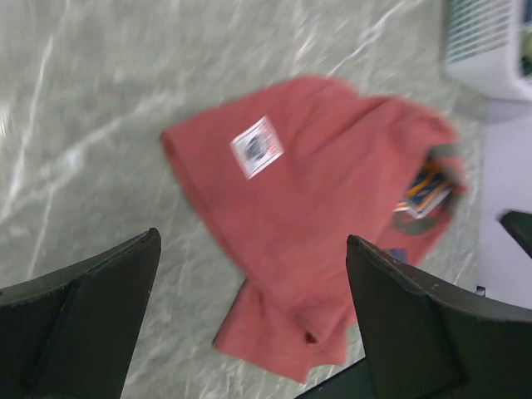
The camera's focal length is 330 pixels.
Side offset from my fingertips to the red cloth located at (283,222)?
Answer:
Right by 2.2 cm
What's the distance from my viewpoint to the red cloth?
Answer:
29.5 cm
